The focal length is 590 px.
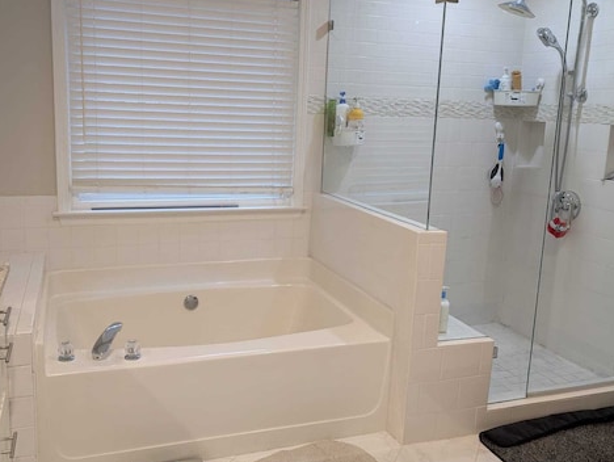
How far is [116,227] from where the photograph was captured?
3.15m

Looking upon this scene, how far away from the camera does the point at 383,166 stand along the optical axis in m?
3.10

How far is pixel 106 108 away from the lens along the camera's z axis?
303 centimetres

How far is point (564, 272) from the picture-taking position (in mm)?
3383

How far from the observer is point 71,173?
3.03 meters

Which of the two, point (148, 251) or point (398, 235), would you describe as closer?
point (398, 235)

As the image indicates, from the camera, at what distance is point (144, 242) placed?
322cm

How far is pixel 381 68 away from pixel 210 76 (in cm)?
93

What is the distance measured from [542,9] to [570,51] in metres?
0.27

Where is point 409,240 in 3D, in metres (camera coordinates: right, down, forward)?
(0.45, 0.04, 2.59)

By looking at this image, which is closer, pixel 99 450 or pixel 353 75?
pixel 99 450

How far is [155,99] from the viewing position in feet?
10.2

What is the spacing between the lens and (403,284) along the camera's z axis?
2654 mm

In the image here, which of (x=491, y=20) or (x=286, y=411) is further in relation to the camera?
(x=491, y=20)

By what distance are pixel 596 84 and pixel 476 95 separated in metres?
0.60

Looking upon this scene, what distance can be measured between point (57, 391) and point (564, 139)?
284 cm

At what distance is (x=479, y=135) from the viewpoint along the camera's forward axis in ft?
11.4

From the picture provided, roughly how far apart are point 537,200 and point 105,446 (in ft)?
8.43

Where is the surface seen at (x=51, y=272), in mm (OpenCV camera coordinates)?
(-1351, 219, 3045)

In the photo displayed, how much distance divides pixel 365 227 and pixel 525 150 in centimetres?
117

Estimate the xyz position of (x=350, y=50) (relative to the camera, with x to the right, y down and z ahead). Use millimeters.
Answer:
(242, -999, 3237)
